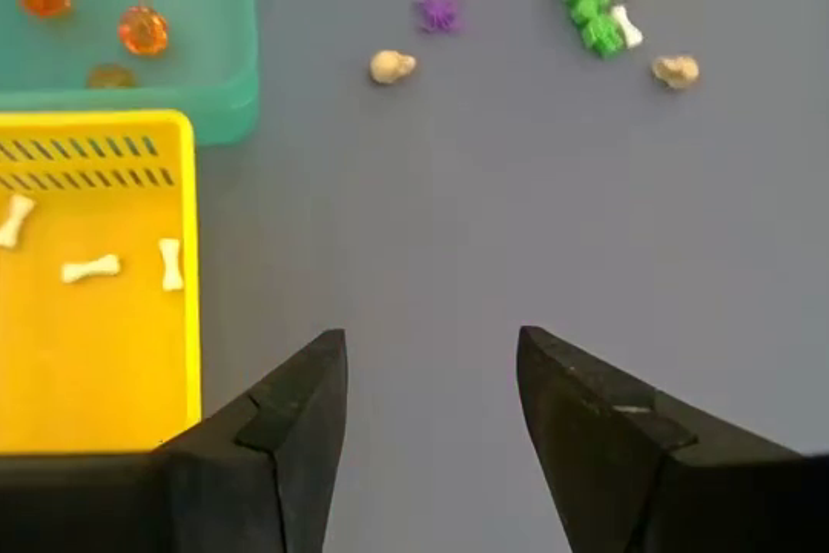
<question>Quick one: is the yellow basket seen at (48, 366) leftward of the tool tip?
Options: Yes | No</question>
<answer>Yes</answer>
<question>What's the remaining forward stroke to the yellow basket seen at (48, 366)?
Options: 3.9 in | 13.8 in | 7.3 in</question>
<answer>3.9 in</answer>
